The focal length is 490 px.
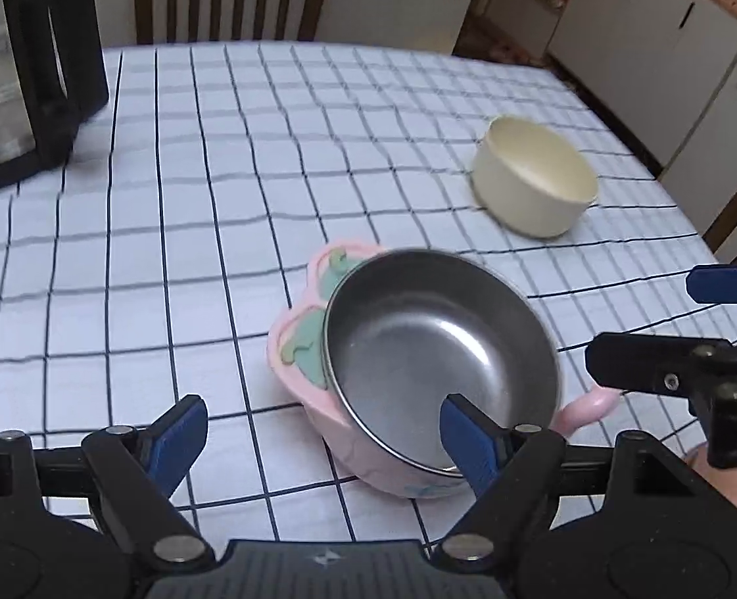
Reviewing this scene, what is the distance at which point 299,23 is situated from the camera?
1065mm

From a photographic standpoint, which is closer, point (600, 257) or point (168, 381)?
point (168, 381)

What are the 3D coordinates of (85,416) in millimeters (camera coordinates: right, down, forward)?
(-153, 65, 231)

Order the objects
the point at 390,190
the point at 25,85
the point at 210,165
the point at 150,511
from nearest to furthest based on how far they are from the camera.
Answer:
1. the point at 150,511
2. the point at 25,85
3. the point at 210,165
4. the point at 390,190

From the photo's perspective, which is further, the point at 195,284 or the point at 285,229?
the point at 285,229

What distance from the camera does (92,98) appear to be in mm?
266

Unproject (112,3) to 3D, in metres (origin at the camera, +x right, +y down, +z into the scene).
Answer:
(-0.571, -0.677, 0.862)

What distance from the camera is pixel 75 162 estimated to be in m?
0.333

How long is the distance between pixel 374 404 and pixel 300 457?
0.162 feet

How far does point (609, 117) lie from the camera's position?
7.254 feet

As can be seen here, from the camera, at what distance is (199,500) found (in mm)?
226

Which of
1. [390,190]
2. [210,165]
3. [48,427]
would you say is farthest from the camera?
[390,190]

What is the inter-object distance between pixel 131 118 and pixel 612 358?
0.408 metres

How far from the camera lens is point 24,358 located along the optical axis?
0.776 ft

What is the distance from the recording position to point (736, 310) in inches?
17.96

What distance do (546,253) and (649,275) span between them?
131mm

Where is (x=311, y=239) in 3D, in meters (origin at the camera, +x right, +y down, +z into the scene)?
(-0.040, -0.043, 0.347)

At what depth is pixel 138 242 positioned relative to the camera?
0.306 meters

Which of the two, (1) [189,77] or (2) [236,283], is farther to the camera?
(1) [189,77]

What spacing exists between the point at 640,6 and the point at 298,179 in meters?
2.317

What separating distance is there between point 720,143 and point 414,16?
143.1cm

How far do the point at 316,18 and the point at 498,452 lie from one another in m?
1.194

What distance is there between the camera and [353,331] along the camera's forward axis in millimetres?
259
